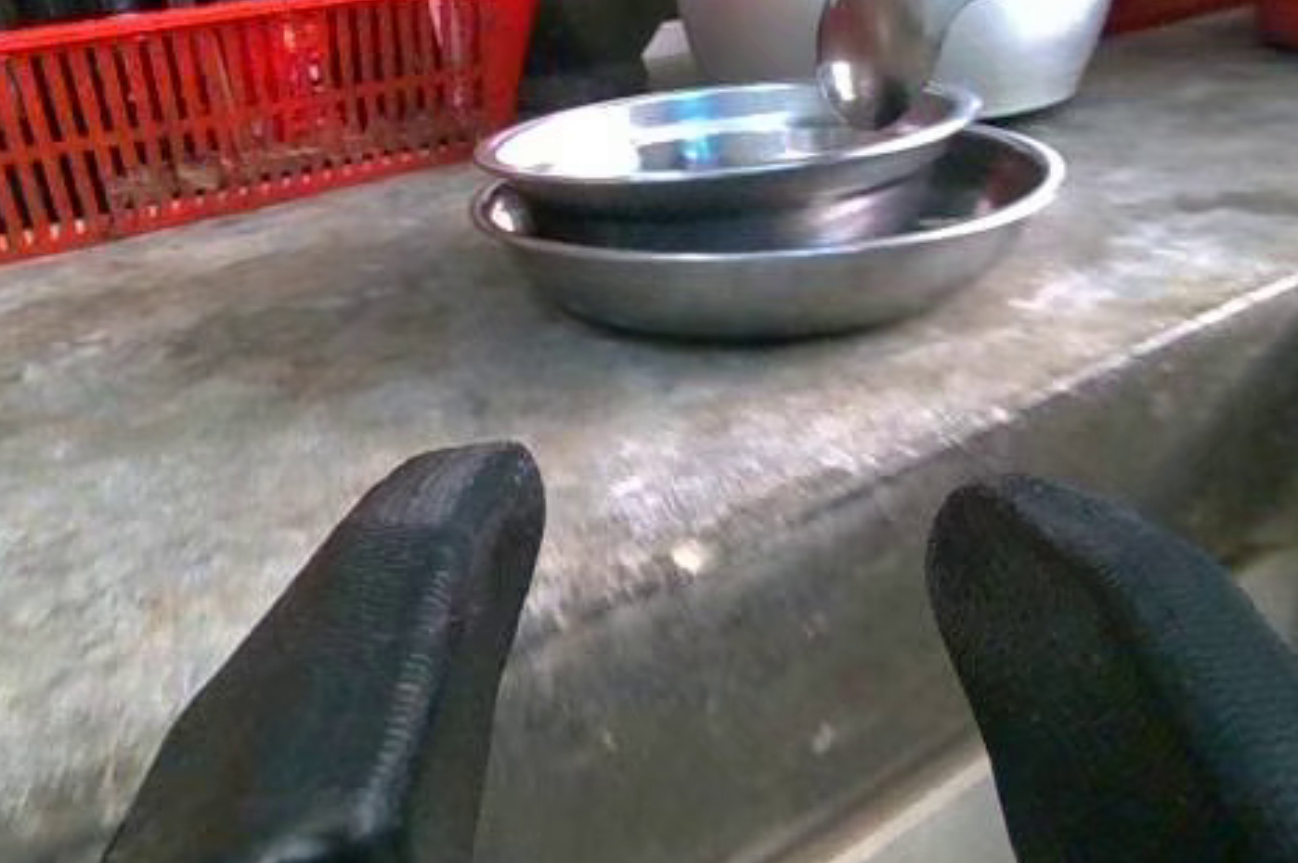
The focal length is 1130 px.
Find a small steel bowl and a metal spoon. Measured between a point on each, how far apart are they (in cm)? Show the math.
Small steel bowl: pixel (686, 137), depth ≈ 37.1 cm
Metal spoon: pixel (895, 4), depth ≈ 34.4 cm
Gap across the image ≈ 7.2 cm
Depth gap = 37.1 - 34.4 = 2.7 cm
Distance = sqrt(gap across the image^2 + depth gap^2) = sqrt(7.2^2 + 2.7^2) = 7.7 cm
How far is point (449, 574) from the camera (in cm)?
7.4
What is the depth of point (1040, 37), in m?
0.474
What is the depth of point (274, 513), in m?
0.222
